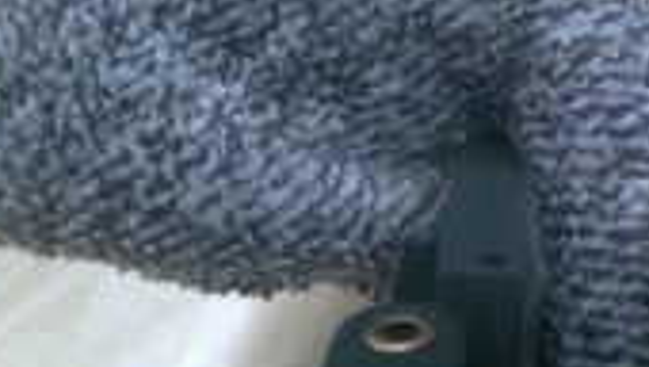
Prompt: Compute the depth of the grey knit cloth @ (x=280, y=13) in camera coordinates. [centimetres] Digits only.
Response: 9.3

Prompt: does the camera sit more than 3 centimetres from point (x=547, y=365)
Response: yes

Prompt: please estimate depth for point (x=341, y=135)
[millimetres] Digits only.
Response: 98

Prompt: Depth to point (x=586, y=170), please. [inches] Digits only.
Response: 3.2

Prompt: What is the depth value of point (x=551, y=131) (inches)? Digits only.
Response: 3.3

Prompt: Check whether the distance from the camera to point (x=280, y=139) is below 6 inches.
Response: yes

